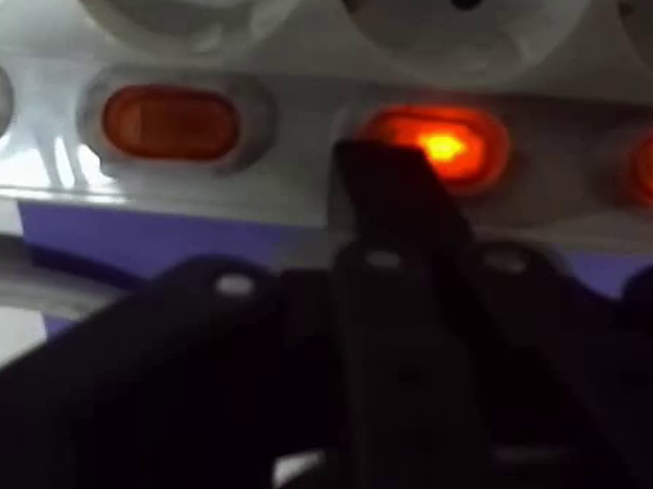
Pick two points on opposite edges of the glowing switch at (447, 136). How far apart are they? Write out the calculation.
True size ≈ 2.0 cm
Edges: (394, 106), (504, 170)
Size in the image = √((504 - 394)² + (170 - 106)²) = 127 px
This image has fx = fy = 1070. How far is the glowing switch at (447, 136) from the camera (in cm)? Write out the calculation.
Depth = focal length × true size / size in the image = 1070 × 2.0 / 127 = 16.9 cm
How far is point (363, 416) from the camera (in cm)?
9.2
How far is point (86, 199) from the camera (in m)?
0.178
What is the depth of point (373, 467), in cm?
8.5
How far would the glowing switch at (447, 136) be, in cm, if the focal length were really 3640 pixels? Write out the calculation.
Depth = focal length × true size / size in the image = 3640 × 2.0 / 127 = 57.3 cm
